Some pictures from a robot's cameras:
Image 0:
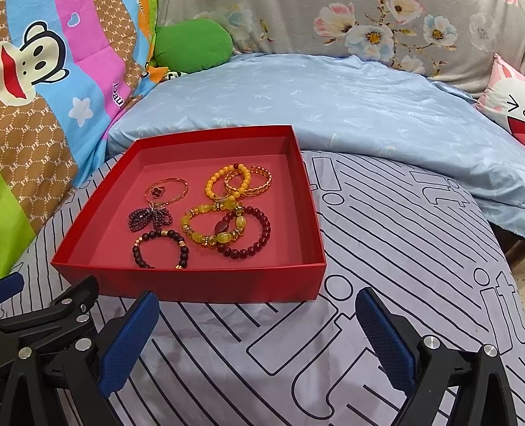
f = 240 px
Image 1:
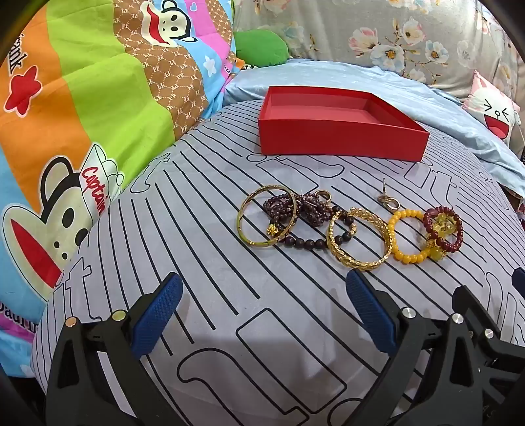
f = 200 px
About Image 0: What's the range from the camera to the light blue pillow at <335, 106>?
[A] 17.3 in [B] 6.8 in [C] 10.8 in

[A]

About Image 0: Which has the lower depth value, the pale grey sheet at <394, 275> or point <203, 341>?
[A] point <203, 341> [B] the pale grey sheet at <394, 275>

[A]

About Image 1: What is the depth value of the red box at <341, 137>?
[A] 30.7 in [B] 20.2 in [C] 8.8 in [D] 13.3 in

[C]

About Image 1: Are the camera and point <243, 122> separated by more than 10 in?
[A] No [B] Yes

[B]

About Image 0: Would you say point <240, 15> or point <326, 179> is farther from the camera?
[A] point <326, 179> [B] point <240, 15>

[B]

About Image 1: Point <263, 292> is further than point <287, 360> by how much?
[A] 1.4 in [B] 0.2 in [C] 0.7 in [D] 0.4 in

[A]

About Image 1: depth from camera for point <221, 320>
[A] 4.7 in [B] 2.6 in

[A]

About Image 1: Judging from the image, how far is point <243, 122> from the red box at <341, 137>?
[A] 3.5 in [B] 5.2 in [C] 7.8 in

[C]

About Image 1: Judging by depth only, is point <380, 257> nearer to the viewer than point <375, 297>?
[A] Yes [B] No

[B]

